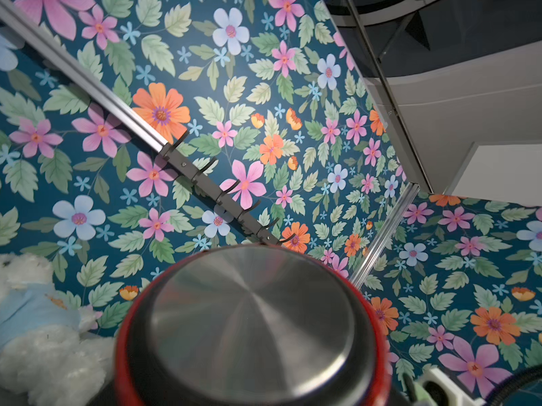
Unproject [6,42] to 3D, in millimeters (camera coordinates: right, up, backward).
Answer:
(-435, 249, -342)

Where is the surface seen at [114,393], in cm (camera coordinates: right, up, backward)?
(-5.2, -6.0, -7.2)

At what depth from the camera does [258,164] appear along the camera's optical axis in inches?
23.76

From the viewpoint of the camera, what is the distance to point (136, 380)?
2.07 inches

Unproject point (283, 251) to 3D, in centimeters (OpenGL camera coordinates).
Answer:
(0.4, -1.8, -9.0)

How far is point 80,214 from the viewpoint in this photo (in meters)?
0.431

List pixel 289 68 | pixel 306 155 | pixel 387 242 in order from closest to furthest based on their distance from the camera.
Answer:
pixel 289 68
pixel 306 155
pixel 387 242

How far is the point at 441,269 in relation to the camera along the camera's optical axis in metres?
0.776

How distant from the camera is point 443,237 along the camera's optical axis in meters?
0.833

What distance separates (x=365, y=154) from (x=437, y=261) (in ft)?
1.346

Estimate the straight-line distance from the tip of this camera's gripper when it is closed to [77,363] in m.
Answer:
0.299

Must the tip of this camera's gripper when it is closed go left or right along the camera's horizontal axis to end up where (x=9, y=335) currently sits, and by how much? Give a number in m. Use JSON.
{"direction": "left", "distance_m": 0.326}

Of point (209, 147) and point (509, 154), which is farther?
point (509, 154)

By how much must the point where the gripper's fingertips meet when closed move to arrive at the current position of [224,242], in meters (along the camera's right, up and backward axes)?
(-0.120, -0.048, -0.507)

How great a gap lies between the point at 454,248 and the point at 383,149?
38.3 cm

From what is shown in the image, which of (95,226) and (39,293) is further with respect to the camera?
(95,226)

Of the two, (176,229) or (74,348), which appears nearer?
(74,348)

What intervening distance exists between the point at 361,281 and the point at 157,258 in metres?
0.724

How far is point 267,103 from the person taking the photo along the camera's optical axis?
585 millimetres

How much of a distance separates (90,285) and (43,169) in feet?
0.776

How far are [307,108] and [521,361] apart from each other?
30.47 inches

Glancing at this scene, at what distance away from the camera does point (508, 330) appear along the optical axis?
61.7cm

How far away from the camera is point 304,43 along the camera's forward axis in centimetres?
60.9

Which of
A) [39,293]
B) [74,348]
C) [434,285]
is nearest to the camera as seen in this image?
[74,348]

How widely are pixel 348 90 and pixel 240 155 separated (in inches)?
15.98

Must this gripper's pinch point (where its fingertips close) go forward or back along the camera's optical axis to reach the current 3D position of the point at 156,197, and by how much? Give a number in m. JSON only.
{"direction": "forward", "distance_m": 0.402}

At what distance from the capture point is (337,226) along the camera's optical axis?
31.47 inches
